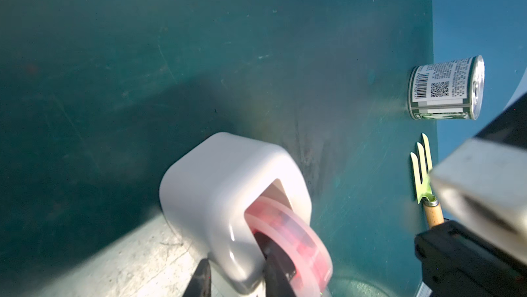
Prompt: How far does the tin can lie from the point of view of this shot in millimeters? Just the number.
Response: 278

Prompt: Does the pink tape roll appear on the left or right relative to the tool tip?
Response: right

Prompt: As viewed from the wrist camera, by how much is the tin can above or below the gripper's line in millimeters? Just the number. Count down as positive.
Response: -3

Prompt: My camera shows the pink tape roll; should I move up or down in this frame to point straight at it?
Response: up

